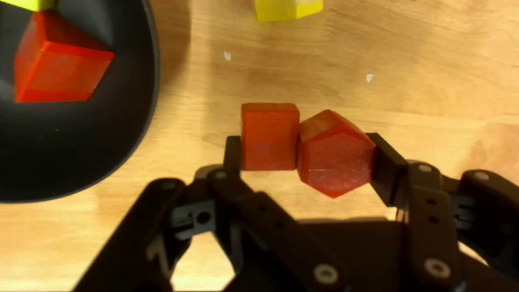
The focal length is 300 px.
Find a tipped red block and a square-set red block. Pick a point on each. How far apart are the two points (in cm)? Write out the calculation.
Tipped red block: pixel (65, 69), depth ≈ 17.2 cm
Square-set red block: pixel (269, 137), depth ≈ 14.7 cm
Offset across the image ≈ 12.4 cm
Depth offset = 17.2 - 14.7 = 2.5 cm
Total distance = √(offset across the image² + depth offset²) = √(12.4² + 2.5²) = 12.6 cm
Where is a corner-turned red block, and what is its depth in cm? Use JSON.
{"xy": [334, 162], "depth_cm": 14.3}
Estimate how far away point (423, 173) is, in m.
0.114
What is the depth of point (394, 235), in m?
0.086
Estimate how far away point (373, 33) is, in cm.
20.0
